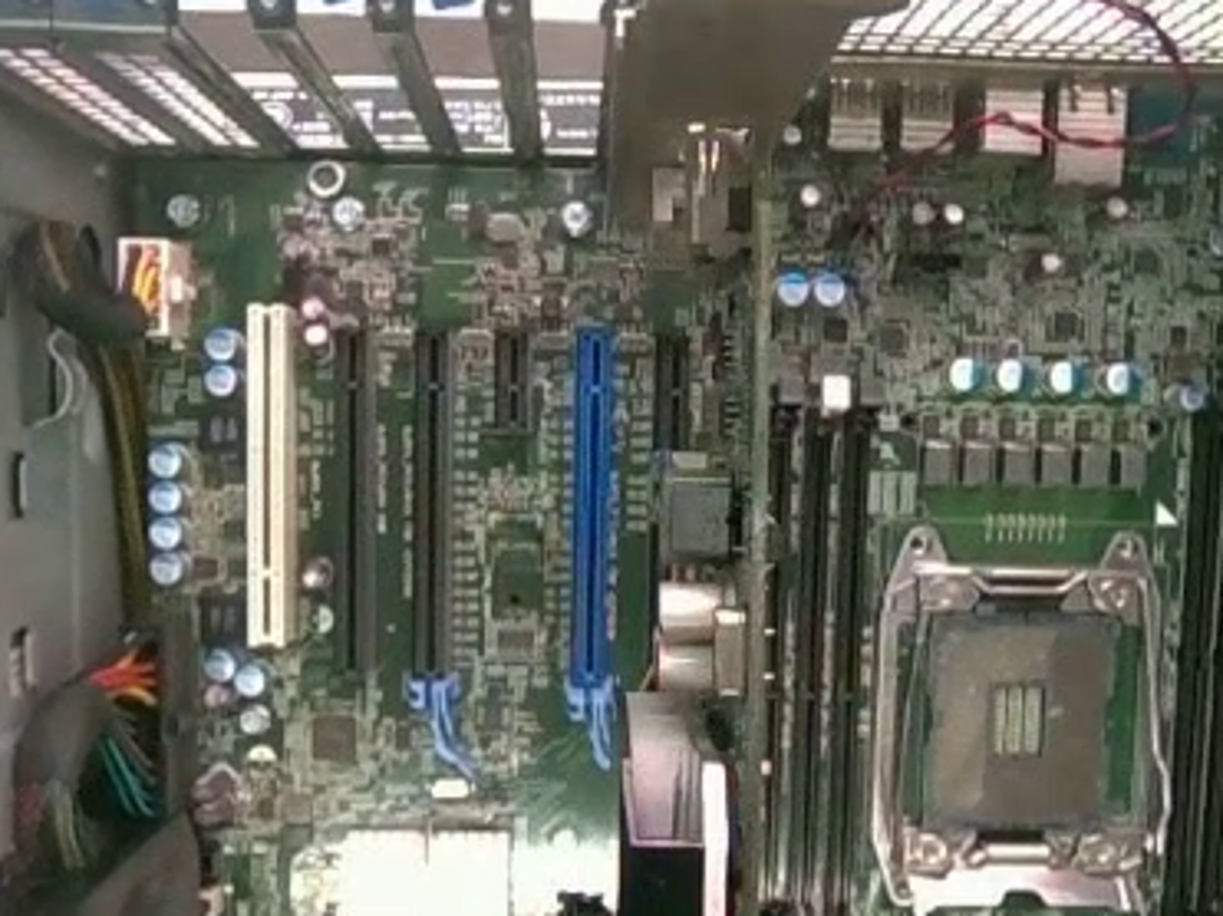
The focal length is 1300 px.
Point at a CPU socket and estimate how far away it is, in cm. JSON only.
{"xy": [1020, 766], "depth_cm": 34.8}
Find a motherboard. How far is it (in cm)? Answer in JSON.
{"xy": [463, 486], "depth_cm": 33.8}
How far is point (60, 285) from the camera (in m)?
0.268
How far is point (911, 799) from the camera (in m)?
0.348
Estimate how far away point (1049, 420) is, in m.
0.340
